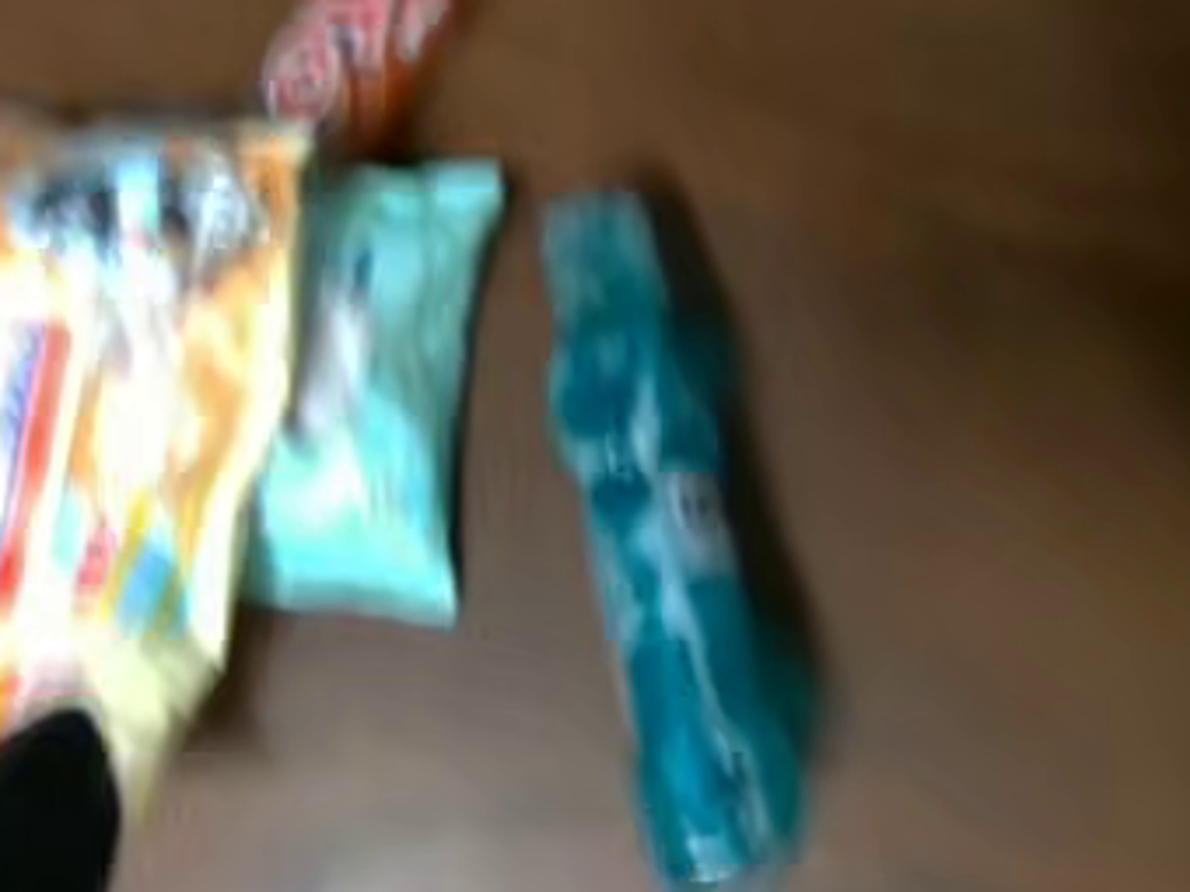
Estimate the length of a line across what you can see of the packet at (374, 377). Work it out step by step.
Actual span ≈ 12.5 cm
Edge pixels: (348, 608), (398, 174)
Span in pixels = √((398 − 348)² + (608 − 174)²) = 437 px
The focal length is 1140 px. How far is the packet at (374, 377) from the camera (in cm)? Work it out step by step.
Depth = focal length × actual span / span in pixels = 1140 × 12.5 / 437 = 32.6 cm
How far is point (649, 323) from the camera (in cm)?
29.5
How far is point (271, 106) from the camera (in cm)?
34.2
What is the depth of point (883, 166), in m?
0.347
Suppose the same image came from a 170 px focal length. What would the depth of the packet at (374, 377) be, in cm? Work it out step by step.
Depth = focal length × actual span / span in pixels = 170 × 12.5 / 437 = 4.9 cm
